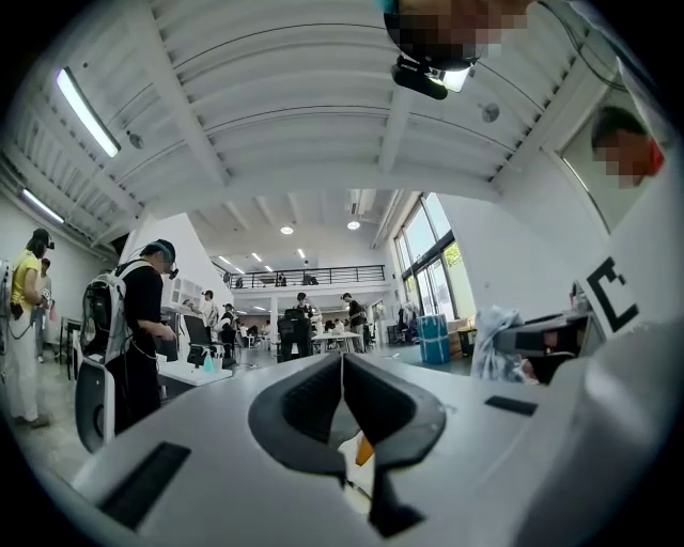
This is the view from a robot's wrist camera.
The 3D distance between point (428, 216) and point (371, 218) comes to 2.77 m.
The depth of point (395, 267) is 6.62 m.
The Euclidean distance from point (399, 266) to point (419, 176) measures 5.18 m.
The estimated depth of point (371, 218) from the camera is 6.79 m.
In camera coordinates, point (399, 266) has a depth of 6.64 m.
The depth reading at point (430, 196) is 4.29 m.
